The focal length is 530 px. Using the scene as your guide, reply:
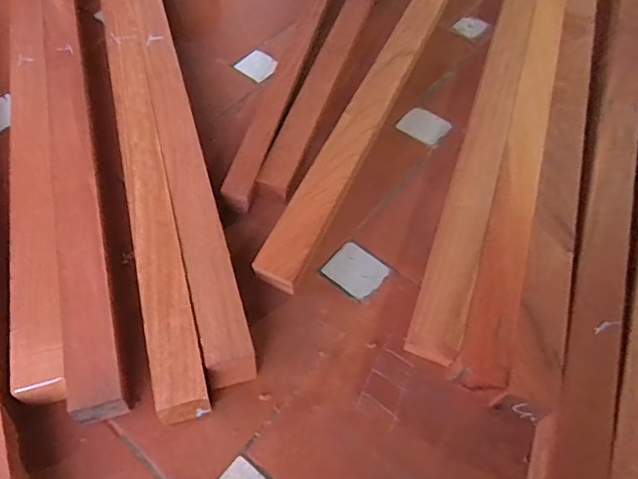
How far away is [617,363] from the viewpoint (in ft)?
2.024

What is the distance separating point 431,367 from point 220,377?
0.250 metres

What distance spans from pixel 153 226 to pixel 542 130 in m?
0.582

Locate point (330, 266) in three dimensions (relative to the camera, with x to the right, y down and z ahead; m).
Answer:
(0.014, 0.035, 0.705)

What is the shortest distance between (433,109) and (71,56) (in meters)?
0.601

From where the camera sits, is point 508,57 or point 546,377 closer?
point 546,377

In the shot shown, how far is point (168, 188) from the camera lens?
68.6cm

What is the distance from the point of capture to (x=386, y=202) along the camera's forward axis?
781 millimetres

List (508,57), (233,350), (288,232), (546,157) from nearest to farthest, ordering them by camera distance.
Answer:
(233,350) < (288,232) < (546,157) < (508,57)

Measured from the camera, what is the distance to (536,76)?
863 mm

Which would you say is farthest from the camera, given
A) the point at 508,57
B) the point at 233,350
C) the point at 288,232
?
the point at 508,57

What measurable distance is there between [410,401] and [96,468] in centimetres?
35.1

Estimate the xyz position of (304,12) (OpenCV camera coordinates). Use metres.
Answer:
(-0.028, -0.433, 0.973)

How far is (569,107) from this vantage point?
824mm

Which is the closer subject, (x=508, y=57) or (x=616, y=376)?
(x=616, y=376)

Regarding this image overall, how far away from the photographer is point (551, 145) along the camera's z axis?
793mm

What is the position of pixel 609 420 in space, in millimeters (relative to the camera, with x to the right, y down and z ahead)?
(300, 186, 584)

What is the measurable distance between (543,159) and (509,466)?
0.414 meters

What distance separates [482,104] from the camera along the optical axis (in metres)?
0.848

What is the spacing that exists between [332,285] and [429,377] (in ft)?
0.524

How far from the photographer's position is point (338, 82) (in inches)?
33.63

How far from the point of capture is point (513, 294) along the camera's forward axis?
65.0 centimetres

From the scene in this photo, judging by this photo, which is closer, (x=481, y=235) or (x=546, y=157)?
(x=481, y=235)
